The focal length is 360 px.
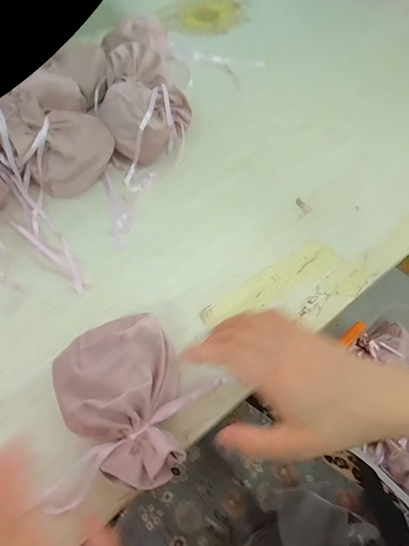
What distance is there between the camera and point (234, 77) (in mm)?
624

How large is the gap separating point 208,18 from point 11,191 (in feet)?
1.883

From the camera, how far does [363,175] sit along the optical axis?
483mm

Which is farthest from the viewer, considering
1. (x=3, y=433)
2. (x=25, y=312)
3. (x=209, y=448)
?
(x=209, y=448)

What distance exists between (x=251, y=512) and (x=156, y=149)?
0.503 metres

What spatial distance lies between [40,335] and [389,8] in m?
0.982

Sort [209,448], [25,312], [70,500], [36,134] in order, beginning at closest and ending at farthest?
[70,500] < [25,312] < [36,134] < [209,448]

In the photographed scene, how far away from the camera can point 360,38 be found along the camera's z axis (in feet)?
2.681

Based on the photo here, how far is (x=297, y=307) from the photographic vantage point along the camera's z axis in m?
0.394

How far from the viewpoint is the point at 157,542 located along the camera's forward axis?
0.441 meters

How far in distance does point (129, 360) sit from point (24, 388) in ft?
0.419

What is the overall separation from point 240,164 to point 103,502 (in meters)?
0.417

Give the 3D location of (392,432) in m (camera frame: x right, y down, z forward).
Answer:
(0.124, 0.105, 0.239)

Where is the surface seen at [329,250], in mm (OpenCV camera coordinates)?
(149, -26, 433)

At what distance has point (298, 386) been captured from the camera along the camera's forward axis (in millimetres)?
244

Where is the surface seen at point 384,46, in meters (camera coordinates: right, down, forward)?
(0.399, -0.502, 0.804)

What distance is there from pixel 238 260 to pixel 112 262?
0.147 metres

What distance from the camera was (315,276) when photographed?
1.365 feet

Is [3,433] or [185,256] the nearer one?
[3,433]

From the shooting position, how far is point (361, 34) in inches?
32.11

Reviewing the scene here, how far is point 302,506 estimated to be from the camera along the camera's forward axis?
371 millimetres

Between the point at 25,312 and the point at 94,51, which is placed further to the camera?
the point at 94,51
